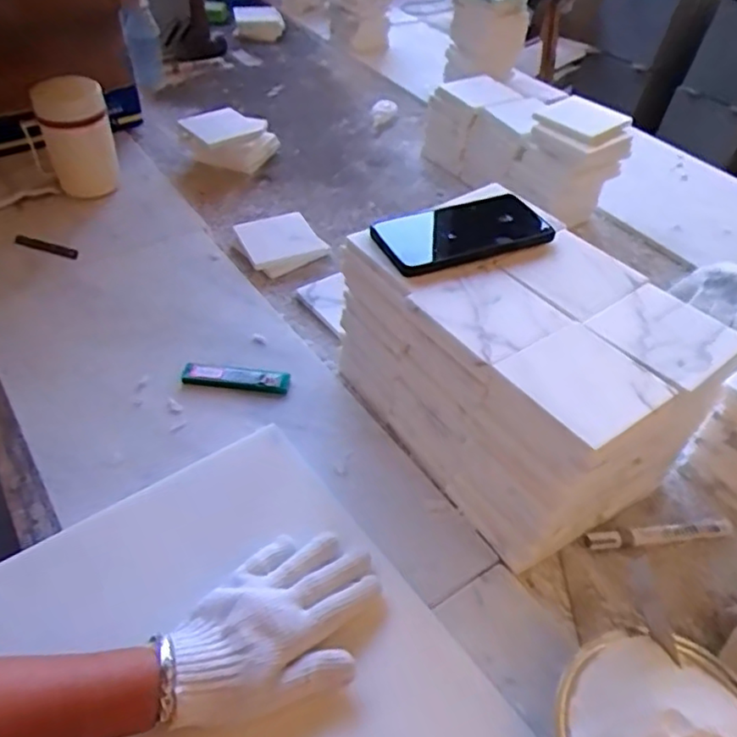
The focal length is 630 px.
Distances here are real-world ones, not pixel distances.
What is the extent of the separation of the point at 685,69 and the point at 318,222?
200.0cm

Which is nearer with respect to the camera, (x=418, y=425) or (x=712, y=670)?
(x=712, y=670)

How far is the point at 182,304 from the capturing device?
777mm

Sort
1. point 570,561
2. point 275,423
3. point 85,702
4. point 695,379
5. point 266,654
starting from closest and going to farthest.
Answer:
point 85,702
point 266,654
point 695,379
point 570,561
point 275,423

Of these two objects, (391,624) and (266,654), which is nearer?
(266,654)

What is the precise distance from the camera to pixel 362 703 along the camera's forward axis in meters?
0.455

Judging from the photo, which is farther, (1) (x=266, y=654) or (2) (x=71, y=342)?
(2) (x=71, y=342)

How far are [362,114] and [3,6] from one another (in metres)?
0.601

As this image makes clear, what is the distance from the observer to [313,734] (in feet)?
1.460

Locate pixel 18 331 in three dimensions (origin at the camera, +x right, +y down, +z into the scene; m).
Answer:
(-0.416, -0.044, 0.751)

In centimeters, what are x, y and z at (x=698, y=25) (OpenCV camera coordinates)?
(121.0, -125.7, 231.8)

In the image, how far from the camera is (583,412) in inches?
17.88

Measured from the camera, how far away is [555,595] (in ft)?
1.785

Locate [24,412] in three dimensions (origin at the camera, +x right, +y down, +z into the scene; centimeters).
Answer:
(-35.8, 4.6, 65.8)

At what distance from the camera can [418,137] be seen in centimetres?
120.0

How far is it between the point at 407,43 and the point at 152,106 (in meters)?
0.675

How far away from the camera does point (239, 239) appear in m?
0.901

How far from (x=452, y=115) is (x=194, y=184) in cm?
43.0

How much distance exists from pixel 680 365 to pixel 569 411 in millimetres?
116

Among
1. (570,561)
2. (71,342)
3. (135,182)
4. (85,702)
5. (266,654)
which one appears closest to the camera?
(85,702)

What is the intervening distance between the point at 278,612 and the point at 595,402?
277 millimetres

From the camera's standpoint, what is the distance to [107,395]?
67.7 cm

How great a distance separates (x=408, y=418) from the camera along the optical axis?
629 millimetres
